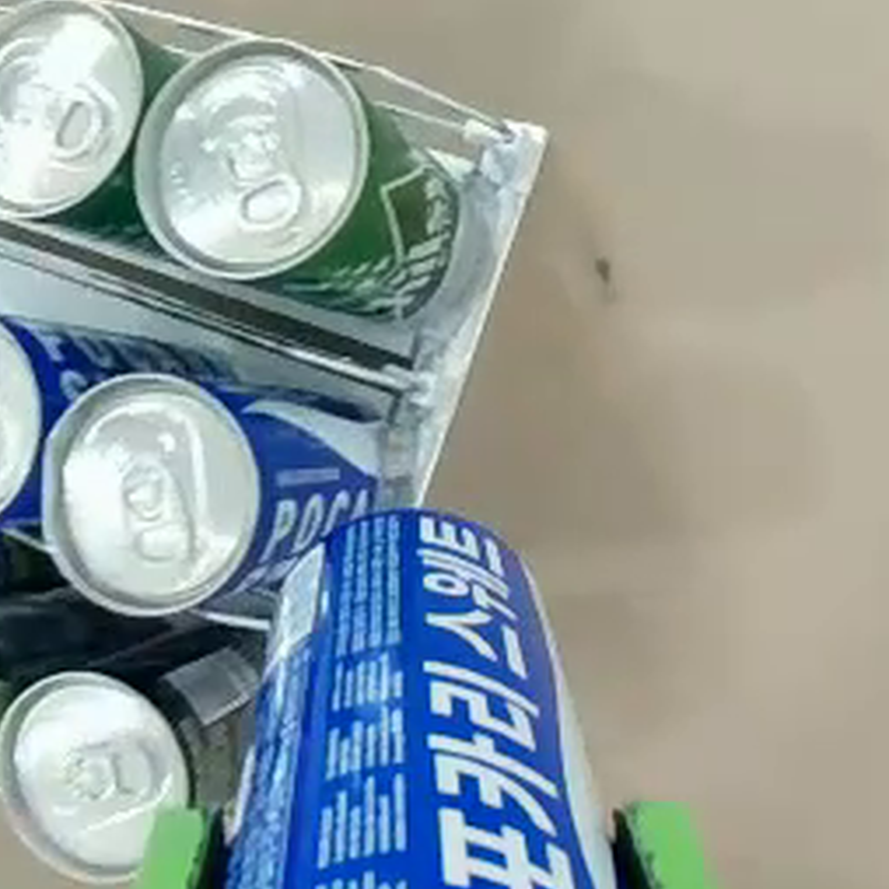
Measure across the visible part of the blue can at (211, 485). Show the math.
Physical size ≈ 4.7 cm
Edges: (211, 383), (211, 607)
Apparent size = 607 - 383 = 224 px
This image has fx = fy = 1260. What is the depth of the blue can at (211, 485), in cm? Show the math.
Distance from the camera = focal length × physical size / apparent size = 1260 × 4.7 / 224 = 26.4 cm
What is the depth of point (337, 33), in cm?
40.0
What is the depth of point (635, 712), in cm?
38.5
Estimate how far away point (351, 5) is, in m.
0.398
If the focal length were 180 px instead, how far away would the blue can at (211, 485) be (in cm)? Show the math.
Distance from the camera = focal length × physical size / apparent size = 180 × 4.7 / 224 = 3.8 cm
